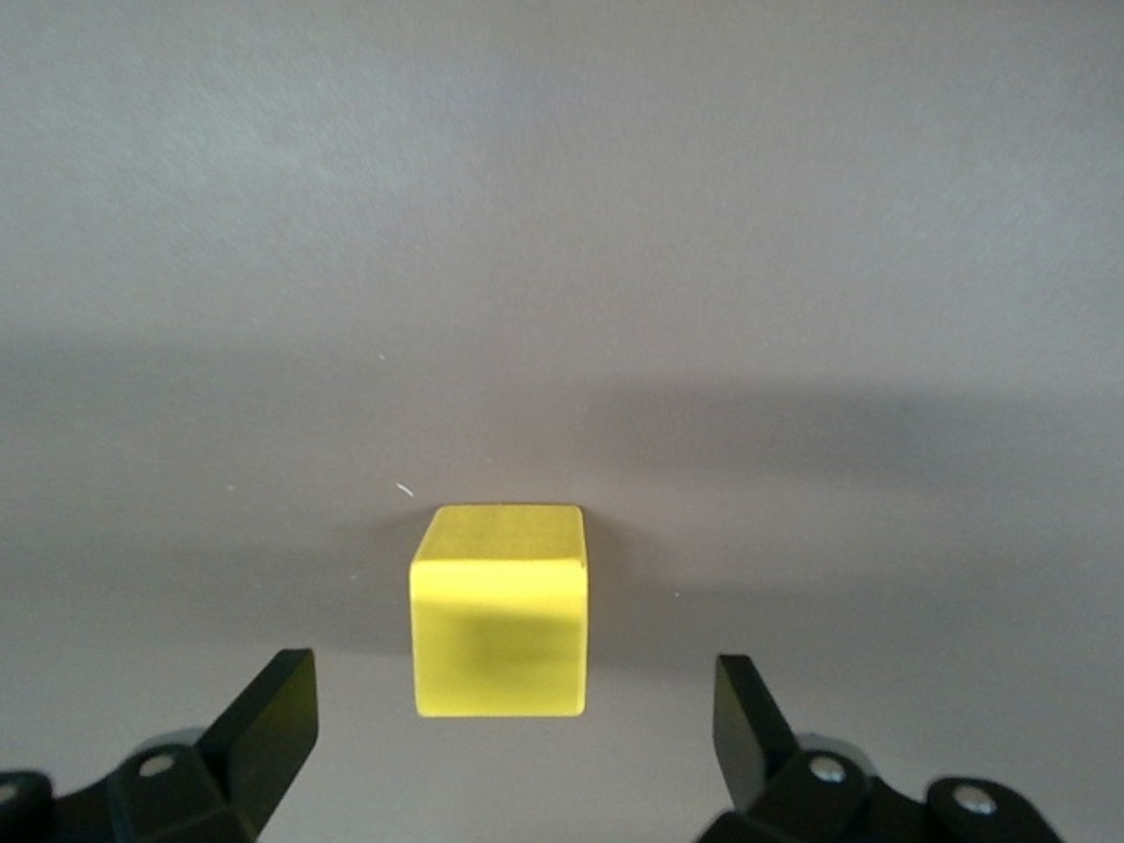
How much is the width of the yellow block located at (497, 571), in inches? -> 1.9
